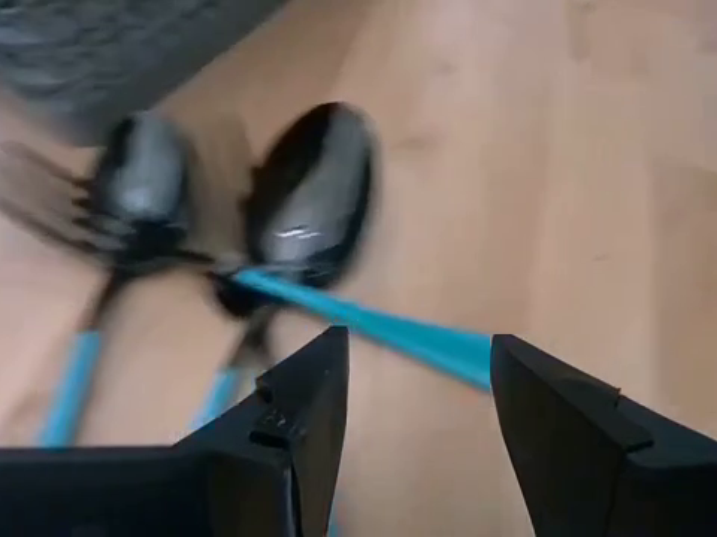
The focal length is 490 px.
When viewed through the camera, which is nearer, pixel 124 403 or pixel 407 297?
pixel 124 403

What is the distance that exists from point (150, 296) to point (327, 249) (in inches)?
2.27

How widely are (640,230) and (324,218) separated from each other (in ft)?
0.42

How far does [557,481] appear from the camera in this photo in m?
0.07

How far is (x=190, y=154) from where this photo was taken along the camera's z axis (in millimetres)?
168

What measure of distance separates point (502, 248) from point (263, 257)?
85 millimetres

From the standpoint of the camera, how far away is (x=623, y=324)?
0.541 feet

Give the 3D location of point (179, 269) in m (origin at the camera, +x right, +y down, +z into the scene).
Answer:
(-0.058, 0.000, 0.160)

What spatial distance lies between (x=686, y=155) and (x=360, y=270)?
160mm

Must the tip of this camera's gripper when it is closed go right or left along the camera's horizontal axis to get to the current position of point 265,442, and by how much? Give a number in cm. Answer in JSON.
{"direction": "left", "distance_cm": 2.8}

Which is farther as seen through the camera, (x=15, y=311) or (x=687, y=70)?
(x=687, y=70)

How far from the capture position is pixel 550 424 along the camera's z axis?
0.245 feet

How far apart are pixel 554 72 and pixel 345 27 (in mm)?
101

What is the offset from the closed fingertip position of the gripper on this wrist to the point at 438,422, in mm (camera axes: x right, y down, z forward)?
(7, 26, 35)

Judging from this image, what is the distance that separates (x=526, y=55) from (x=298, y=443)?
22.4 centimetres

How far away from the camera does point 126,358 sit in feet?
0.48

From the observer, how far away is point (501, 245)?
0.577ft

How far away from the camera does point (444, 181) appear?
0.19m

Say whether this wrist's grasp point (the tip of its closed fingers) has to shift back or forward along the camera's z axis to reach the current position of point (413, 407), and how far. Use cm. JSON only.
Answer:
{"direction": "forward", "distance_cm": 3.6}

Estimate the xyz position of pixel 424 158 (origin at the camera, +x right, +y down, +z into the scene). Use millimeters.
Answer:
(27, -44, 192)

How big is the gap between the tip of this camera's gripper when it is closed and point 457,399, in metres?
0.05

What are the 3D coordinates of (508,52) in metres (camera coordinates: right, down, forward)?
(0.072, -0.103, 0.228)

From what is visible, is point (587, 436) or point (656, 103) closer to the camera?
point (587, 436)

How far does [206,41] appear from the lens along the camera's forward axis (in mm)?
199

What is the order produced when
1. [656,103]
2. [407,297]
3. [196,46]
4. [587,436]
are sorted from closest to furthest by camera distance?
[587,436], [407,297], [196,46], [656,103]

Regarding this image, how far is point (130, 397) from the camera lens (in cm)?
14.0

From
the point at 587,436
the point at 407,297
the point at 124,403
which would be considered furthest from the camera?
the point at 407,297
